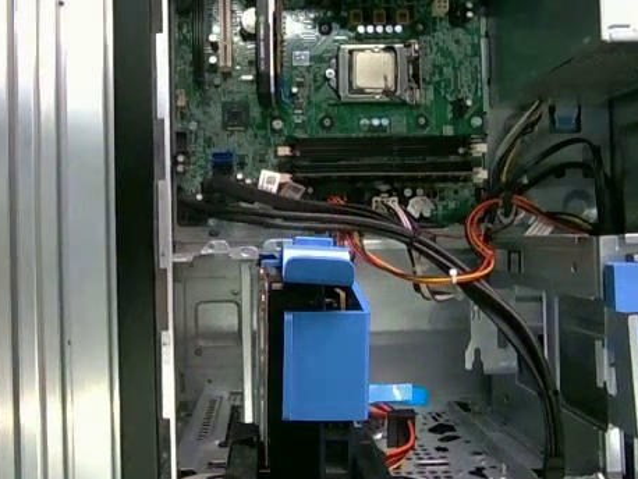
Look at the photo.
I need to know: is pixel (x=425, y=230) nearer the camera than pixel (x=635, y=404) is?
no
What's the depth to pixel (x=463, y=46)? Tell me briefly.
That's 44.3 cm.
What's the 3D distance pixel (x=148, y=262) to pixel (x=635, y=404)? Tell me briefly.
It comes to 24.2 cm.
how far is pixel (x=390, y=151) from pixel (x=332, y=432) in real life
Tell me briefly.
Close to 32.8 cm.
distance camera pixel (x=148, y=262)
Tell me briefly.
Close to 26.6 cm.
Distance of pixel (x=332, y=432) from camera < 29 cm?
yes
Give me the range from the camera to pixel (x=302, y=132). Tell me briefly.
Estimated at 43.0 cm.
